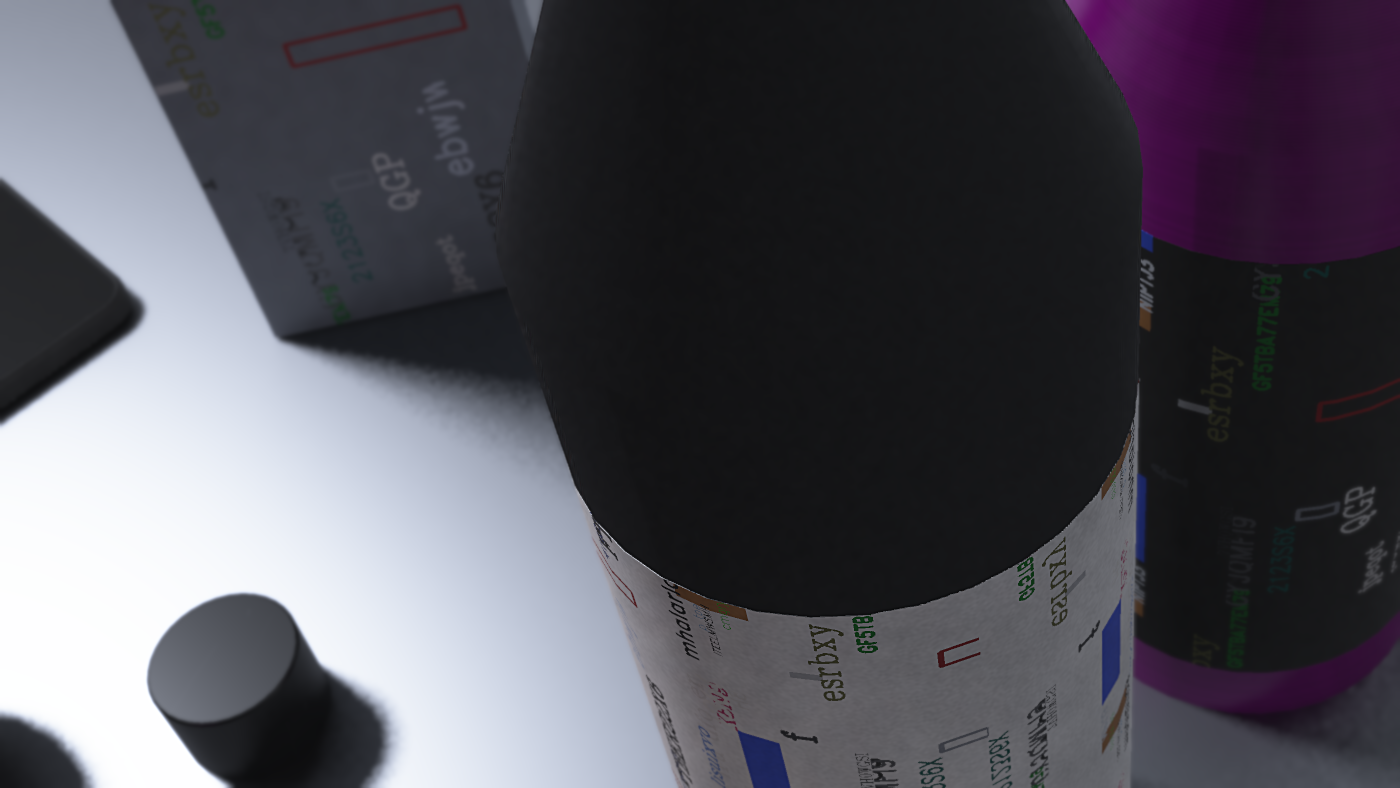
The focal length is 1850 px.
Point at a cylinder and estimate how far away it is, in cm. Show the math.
Location: (239, 685)
Edge pixels: (187, 610), (294, 759)
Apparent size = sqrt((294 - 187)**2 + (759 - 610)**2) = 183 px
Actual size ~ 4.0 cm
Distance from the camera = focal length * actual size / apparent size = 1850 * 4.0 / 183 = 40.4 cm
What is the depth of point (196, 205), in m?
0.527
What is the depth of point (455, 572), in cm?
42.5
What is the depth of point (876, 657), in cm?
22.6
